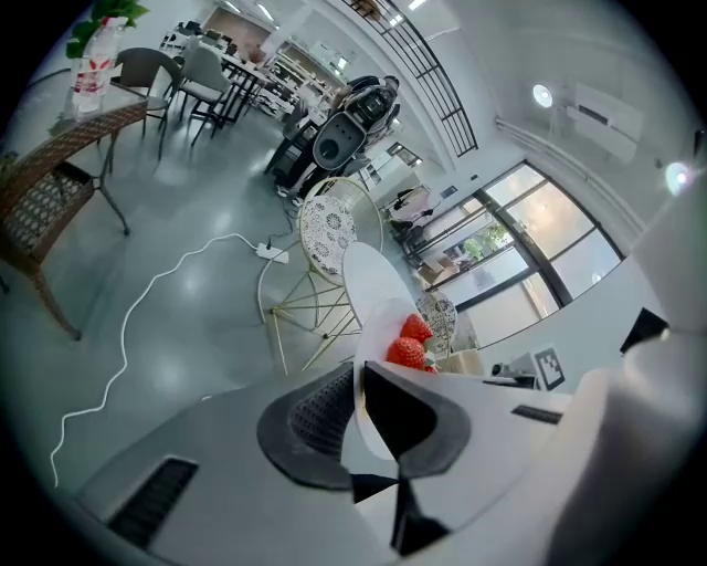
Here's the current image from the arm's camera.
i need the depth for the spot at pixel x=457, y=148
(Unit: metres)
3.705 m
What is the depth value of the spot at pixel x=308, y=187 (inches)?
62.9 in
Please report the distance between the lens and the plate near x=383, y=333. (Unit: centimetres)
12.5 cm
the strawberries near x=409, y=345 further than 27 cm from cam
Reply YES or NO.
NO
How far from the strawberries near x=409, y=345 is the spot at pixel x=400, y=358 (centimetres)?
1.3 cm
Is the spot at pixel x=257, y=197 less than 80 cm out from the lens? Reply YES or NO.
NO
